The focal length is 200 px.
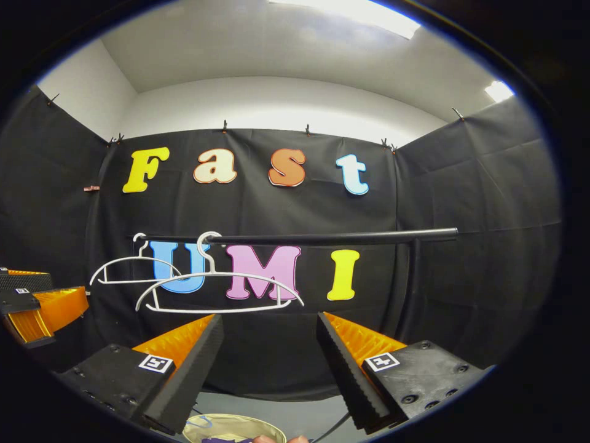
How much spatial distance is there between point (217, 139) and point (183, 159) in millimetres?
243

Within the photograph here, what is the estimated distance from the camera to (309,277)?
922 millimetres

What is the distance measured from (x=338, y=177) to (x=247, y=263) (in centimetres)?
71.5

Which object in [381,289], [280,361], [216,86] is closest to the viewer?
[280,361]

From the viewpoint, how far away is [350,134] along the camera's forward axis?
1.232 m

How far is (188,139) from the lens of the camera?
0.944 metres

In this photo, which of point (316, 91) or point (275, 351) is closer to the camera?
point (275, 351)

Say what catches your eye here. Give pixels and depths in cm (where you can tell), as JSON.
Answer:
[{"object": "rail", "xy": [304, 239], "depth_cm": 28.7}, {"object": "hangers", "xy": [132, 271]}]

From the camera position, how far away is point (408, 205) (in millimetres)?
1063

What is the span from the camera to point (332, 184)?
3.447 ft

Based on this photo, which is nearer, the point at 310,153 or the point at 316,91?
the point at 310,153

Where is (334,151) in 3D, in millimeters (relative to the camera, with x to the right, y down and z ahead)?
(247, -480, 1106)

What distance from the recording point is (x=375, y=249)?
103.1cm

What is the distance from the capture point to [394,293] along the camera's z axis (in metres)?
0.981

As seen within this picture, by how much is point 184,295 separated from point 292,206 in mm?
740

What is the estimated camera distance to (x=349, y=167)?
3.590ft

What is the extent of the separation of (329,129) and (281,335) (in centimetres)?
142.6

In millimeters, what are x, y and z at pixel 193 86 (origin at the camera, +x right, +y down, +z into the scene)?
(-902, -1497, 1257)
